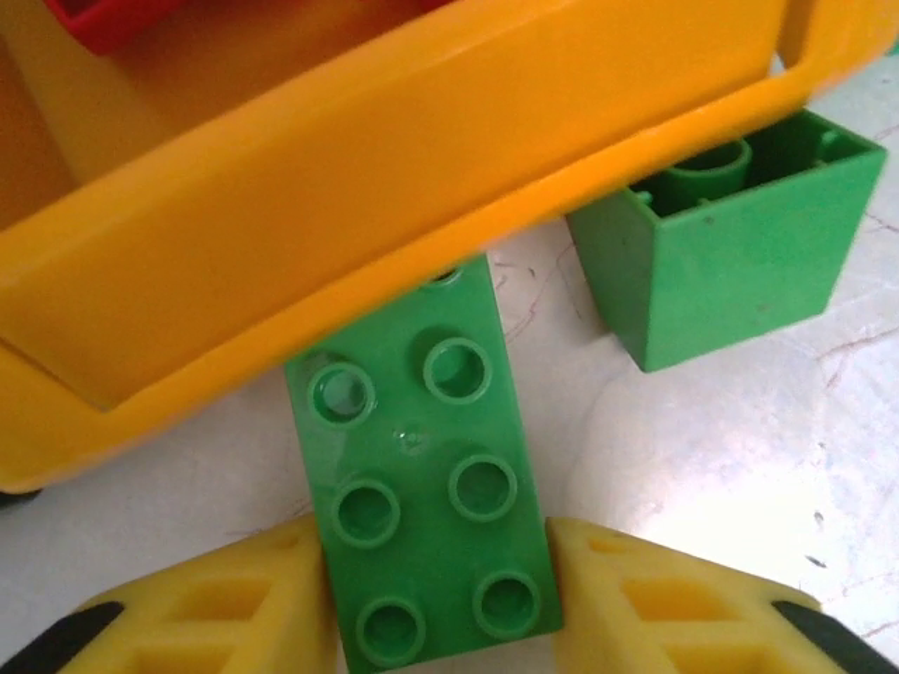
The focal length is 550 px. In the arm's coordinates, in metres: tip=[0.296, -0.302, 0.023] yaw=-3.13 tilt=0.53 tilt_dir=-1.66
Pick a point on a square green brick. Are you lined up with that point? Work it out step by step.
Square green brick: at (717, 239)
Going straight down, the gripper lands at: (446, 547)
Error right in the picture: about 0.035 m
Error up in the picture: about 0.046 m
Picture right, in the arm's axes = (cos(yaw), sin(yaw)) = (cos(-3.13), sin(-3.13)) = (-1.000, -0.012)
Picture up, in the arm's axes = (-sin(yaw), cos(yaw)) = (0.012, -1.000)
Move = error right * picture right + error up * picture up = 0.035 * (-1.000, -0.012) + 0.046 * (0.012, -1.000) = (-0.034, -0.046) m
Target = tip + move = (0.296, -0.302) + (-0.034, -0.046) = (0.262, -0.348) m
Length of the move = sqrt((-0.034)^2 + (-0.046)^2) = 0.057 m
Lined up (within 0.02 m)? 0.057 >= 0.02, so no
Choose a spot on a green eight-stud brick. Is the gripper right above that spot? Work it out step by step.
Green eight-stud brick: at (423, 479)
Going straight down, the gripper lands at: (446, 547)
Error right in the picture: about -0.004 m
Error up in the picture: about 0.014 m
Picture right, in the arm's axes = (cos(yaw), sin(yaw)) = (cos(-3.13), sin(-3.13)) = (-1.000, -0.012)
Picture up, in the arm's axes = (-sin(yaw), cos(yaw)) = (0.012, -1.000)
Move = error right * picture right + error up * picture up = -0.004 * (-1.000, -0.012) + 0.014 * (0.012, -1.000) = (0.004, -0.014) m
Target = tip + move = (0.296, -0.302) + (0.004, -0.014) = (0.300, -0.316) m
Length of the move = sqrt(0.004^2 + (-0.014)^2) = 0.015 m
Lined up (within 0.02 m)? 0.015 < 0.02, so yes
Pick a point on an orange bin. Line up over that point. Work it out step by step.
Orange bin: at (353, 184)
Going straight down, the gripper lands at: (446, 547)
Error right in the picture: about -0.011 m
Error up in the picture: about 0.049 m
Picture right, in the arm's axes = (cos(yaw), sin(yaw)) = (cos(-3.13), sin(-3.13)) = (-1.000, -0.012)
Picture up, in the arm's axes = (-sin(yaw), cos(yaw)) = (0.012, -1.000)
Move = error right * picture right + error up * picture up = -0.011 * (-1.000, -0.012) + 0.049 * (0.012, -1.000) = (0.012, -0.049) m
Target = tip + move = (0.296, -0.302) + (0.012, -0.049) = (0.308, -0.351) m
Length of the move = sqrt(0.012^2 + (-0.049)^2) = 0.050 m
Lined up already (within 0.02 m)? 0.050 >= 0.02, so no
